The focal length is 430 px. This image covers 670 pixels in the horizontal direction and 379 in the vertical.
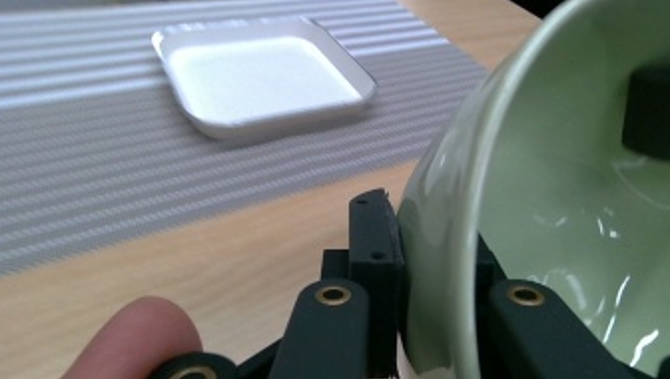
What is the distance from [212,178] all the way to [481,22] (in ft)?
1.347

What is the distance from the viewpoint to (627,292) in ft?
0.482

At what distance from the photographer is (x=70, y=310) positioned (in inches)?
8.37

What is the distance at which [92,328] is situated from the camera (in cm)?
20.7

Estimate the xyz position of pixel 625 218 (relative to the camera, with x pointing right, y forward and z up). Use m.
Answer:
(0.102, 0.144, -0.010)

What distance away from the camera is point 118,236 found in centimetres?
24.5

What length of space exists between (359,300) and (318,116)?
262 millimetres

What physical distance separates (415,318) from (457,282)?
0.016 m

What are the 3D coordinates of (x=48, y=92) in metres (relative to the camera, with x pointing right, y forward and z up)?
(-0.208, 0.330, 0.070)

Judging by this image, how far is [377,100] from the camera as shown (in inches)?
14.48

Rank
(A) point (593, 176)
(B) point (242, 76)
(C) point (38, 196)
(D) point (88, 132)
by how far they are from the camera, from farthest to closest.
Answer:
1. (B) point (242, 76)
2. (D) point (88, 132)
3. (C) point (38, 196)
4. (A) point (593, 176)

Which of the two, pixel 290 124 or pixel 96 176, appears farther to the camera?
pixel 290 124

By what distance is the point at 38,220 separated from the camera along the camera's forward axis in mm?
248

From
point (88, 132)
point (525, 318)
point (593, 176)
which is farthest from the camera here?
point (88, 132)

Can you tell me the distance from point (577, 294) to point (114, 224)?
0.773 ft

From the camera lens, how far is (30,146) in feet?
0.946

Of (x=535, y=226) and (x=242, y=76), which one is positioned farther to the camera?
(x=242, y=76)

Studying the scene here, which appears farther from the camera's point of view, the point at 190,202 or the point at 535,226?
the point at 190,202

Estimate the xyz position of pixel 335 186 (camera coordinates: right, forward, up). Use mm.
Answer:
(1, 287, 2)

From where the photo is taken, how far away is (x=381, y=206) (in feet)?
0.328

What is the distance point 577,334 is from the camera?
5.9 centimetres

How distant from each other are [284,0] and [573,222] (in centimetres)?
43.7

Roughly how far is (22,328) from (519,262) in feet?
0.719
